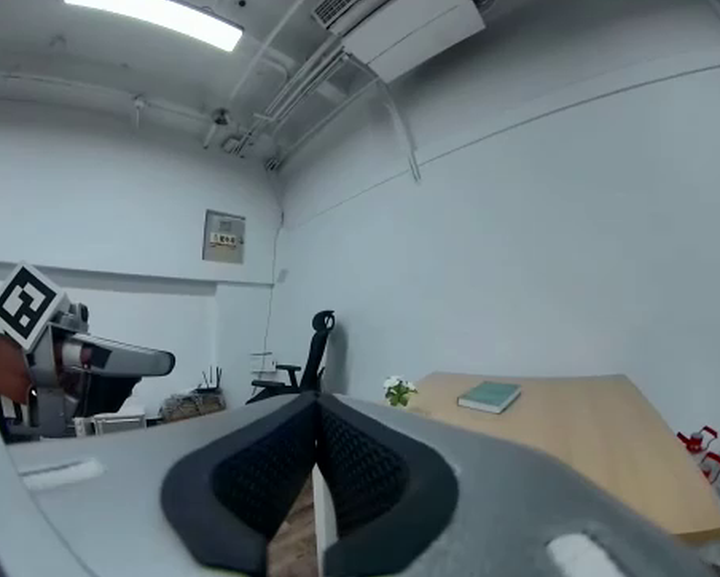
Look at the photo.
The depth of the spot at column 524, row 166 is one hundred fourteen centimetres.
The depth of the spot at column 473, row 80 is one hundred twenty-eight centimetres.
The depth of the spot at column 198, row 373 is one hundred ninety-four centimetres.
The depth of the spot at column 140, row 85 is one hundred seventeen centimetres.
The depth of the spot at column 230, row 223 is two hundred twenty-two centimetres.
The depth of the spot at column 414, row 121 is one hundred sixty centimetres.
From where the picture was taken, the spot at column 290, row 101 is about one hundred seventy-six centimetres away.
